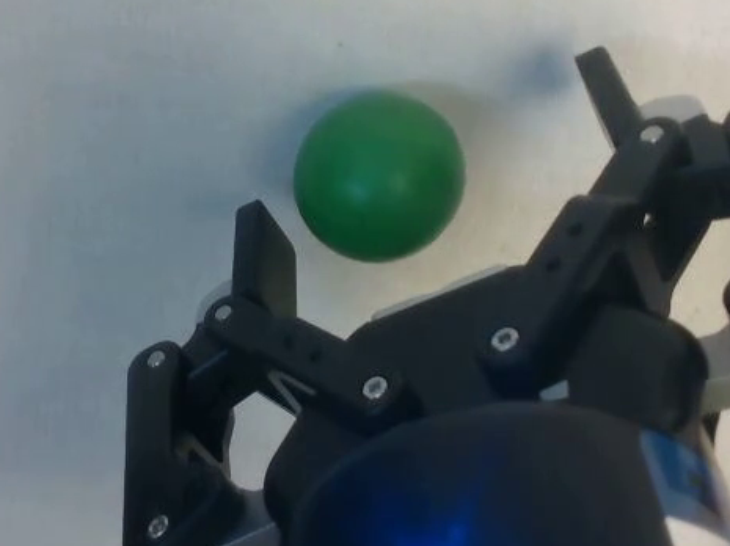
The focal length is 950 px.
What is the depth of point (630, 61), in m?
0.24
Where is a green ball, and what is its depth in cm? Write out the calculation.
Location: (377, 176)
Edge pixels: (294, 176), (465, 176)
Span in pixels = 465 - 294 = 171 px
True span ≈ 4.3 cm
Distance = focal length · true span / span in pixels = 950 · 4.3 / 171 = 23.9 cm
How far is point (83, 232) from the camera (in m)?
0.29
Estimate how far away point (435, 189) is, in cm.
23.0
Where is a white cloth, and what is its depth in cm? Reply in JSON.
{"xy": [40, 79], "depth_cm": 25.7}
